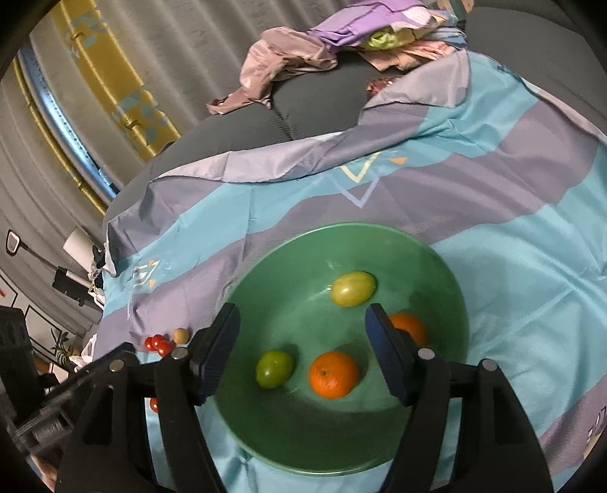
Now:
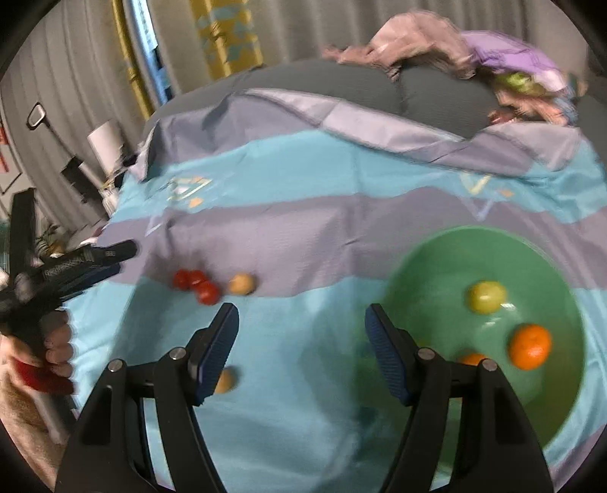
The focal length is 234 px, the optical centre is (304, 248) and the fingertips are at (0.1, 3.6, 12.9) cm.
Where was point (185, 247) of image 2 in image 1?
[148, 321]
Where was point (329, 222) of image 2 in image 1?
[221, 271]
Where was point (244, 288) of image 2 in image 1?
[182, 339]
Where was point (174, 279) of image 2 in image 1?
[145, 346]
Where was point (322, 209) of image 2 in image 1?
[217, 262]
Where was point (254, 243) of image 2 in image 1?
[183, 304]
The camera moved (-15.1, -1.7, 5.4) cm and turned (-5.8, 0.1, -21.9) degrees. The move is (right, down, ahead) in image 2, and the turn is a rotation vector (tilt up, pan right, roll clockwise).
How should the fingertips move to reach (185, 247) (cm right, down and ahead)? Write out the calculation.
Match in image 1: (148, 321)
Lens distortion: too large to triangulate
Estimated depth ~ 31.3 cm
Right of the camera ~ -17.6 cm
Down from the camera ~ -0.2 cm
From the fingertips = (right, down, depth) - fingertips = (-17.6, -0.2, 31.3) - (0.1, 3.6, 12.9) = (-17.7, -3.8, 18.4) cm
Between the fingers? no
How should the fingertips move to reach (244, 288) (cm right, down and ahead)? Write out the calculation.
Match in image 1: (182, 339)
Lens distortion: too large to triangulate
Estimated depth ~ 25.0 cm
Right of the camera ~ -6.6 cm
Down from the camera ~ 4.5 cm
From the fingertips = (right, down, depth) - fingertips = (-6.6, 4.5, 25.0) - (0.1, 3.6, 12.9) = (-6.7, 0.9, 12.1) cm
Between the fingers? no
